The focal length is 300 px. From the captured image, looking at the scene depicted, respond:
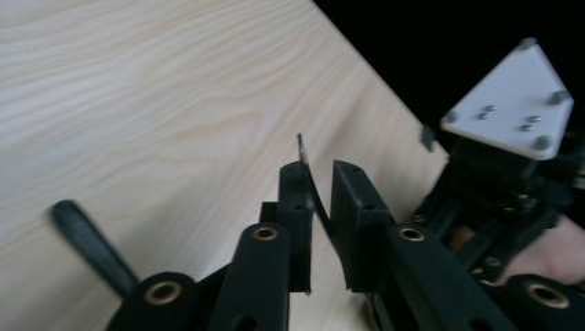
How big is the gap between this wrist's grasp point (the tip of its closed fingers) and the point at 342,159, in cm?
13.1

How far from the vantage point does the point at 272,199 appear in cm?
17.9

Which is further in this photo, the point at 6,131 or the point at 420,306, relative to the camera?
the point at 6,131

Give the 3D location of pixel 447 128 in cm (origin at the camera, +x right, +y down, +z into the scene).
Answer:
(9.0, -2.1, 17.3)

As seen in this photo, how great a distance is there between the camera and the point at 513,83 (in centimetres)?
17.2

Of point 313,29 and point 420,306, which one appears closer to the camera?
point 420,306

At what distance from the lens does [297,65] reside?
0.27 m

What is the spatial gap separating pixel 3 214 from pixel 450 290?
13.8cm

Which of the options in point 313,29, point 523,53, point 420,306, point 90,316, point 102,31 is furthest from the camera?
point 313,29

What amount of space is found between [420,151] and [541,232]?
0.564 ft

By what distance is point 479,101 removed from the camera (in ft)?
0.57

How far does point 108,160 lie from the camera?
0.13m

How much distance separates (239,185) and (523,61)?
0.610 ft

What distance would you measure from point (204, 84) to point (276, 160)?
6.6cm

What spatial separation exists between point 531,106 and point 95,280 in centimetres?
21.9

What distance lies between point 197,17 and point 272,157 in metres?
0.12

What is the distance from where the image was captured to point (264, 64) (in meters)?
0.24

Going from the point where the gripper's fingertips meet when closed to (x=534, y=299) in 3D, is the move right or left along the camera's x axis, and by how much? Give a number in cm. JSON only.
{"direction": "right", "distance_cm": 3.4}

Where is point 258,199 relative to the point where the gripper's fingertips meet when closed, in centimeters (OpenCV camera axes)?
(-2.9, 1.2, 5.9)

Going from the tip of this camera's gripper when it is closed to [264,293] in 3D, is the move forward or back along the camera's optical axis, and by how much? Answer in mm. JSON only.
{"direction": "back", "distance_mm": 61}

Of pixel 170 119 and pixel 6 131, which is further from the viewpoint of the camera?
pixel 170 119

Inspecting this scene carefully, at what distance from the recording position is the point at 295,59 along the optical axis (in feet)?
0.89

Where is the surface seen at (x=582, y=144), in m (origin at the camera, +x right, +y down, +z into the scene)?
(0.174, -0.013, 0.179)

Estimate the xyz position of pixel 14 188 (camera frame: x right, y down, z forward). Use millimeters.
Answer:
(-101, 8, 108)

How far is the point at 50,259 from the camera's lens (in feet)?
0.34

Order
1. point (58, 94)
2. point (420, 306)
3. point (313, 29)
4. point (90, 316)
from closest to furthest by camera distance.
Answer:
point (420, 306), point (90, 316), point (58, 94), point (313, 29)

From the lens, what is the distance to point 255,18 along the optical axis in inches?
10.32
